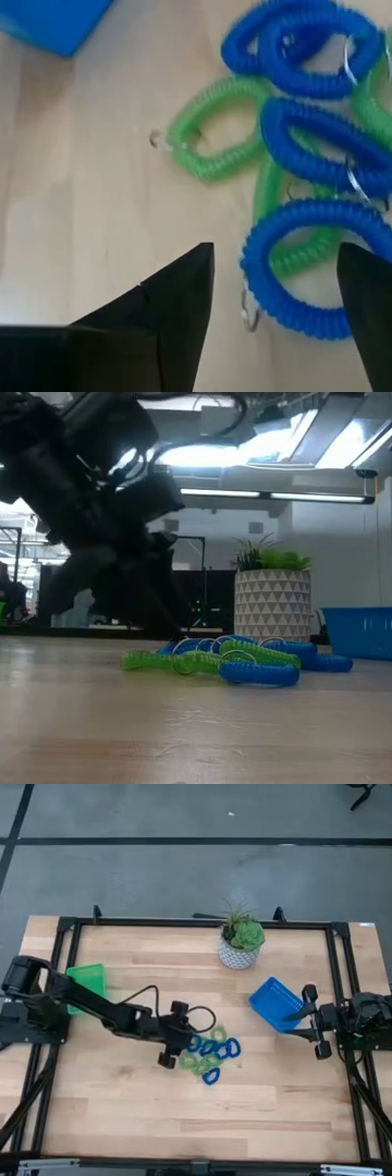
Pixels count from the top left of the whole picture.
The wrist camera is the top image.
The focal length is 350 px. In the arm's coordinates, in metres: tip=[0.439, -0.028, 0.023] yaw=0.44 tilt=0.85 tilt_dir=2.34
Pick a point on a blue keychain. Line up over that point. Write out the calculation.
Blue keychain: pixel (324, 268)
Where the gripper would land: (296, 277)
Error right in the image ~ 0.010 m
Error up in the image ~ 0.003 m
Image right, in the arm's axes = (cos(yaw), sin(yaw)) = (cos(0.44), sin(0.44)) = (0.905, 0.426)
Image up, in the arm's axes = (-sin(yaw), cos(yaw)) = (-0.426, 0.905)
Move = error right * image right + error up * image up = 0.010 * (0.905, 0.426) + 0.003 * (-0.426, 0.905) = (0.008, 0.007) m
Goal = tip + move = (0.439, -0.028) + (0.008, 0.007) = (0.447, -0.021) m
Distance to move = sqrt(0.008**2 + 0.007**2) = 0.011 m
Lined up to begin with (within 0.02 m)? 0.011 < 0.02, so yes
